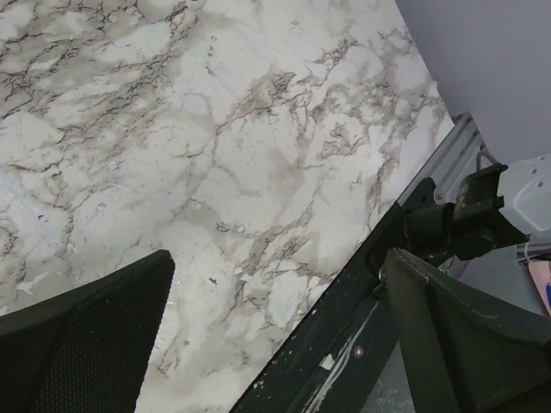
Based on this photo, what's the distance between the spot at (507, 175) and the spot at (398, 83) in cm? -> 23.8cm
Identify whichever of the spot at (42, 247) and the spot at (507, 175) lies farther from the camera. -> the spot at (507, 175)
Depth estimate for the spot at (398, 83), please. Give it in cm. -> 54.9cm
